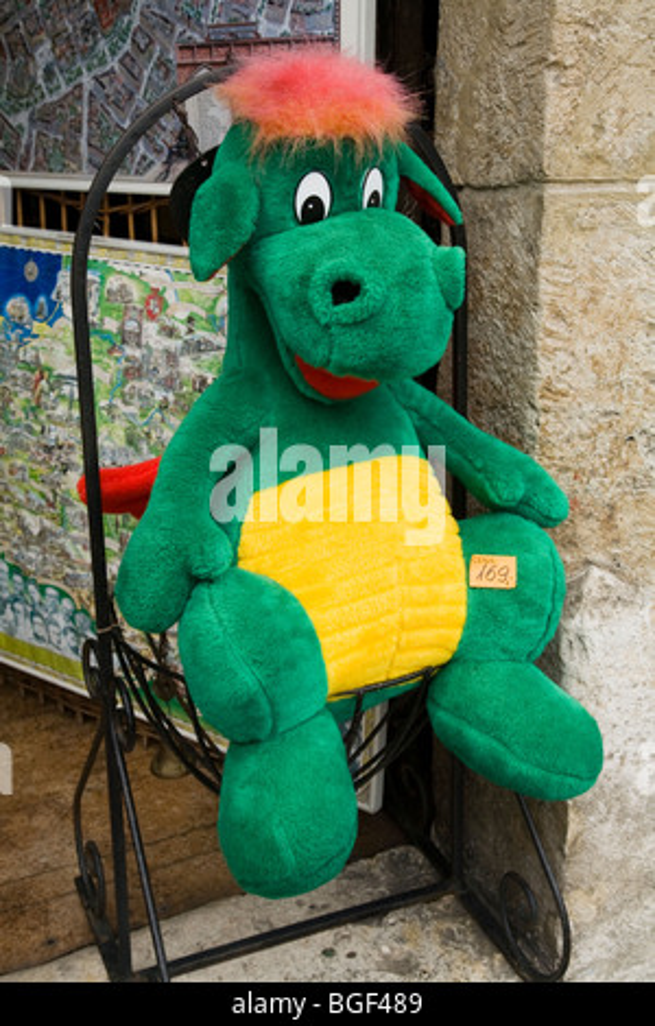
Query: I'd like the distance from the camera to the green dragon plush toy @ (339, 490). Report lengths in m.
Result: Approx. 1.58 m
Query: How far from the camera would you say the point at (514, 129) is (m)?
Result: Approx. 1.77 m
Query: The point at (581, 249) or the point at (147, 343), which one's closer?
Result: The point at (581, 249)
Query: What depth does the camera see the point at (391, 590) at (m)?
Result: Approx. 1.59 m
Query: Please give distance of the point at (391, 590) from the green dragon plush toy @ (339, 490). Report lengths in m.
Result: Approx. 0.11 m
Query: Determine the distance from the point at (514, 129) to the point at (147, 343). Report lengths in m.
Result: Approx. 0.65 m
